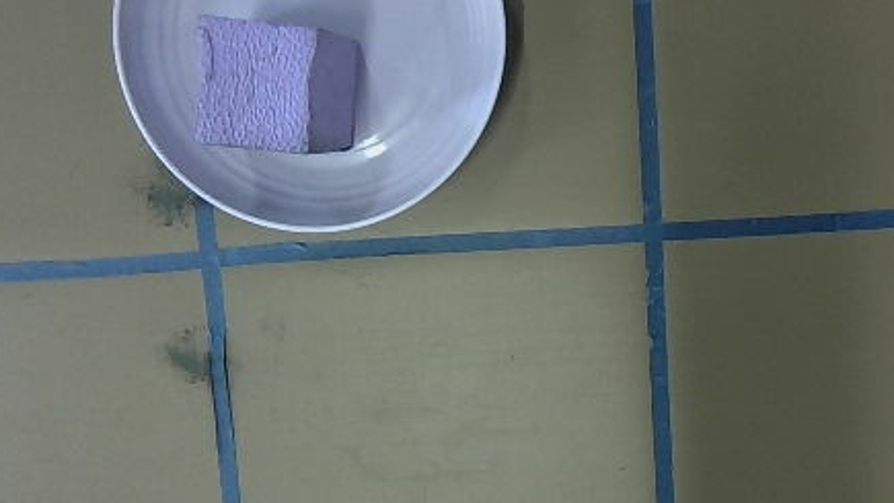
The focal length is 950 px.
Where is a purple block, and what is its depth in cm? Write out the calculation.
Location: (280, 85)
Edges: (201, 79), (357, 93)
Apparent span = sqrt((357 - 201)^2 + (93 - 79)^2) = 157 px
Actual span ≈ 7.8 cm
Distance = focal length * actual span / apparent span = 950 * 7.8 / 157 = 47.2 cm
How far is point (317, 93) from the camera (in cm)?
45.3
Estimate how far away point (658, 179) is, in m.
0.506
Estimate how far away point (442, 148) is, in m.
0.492
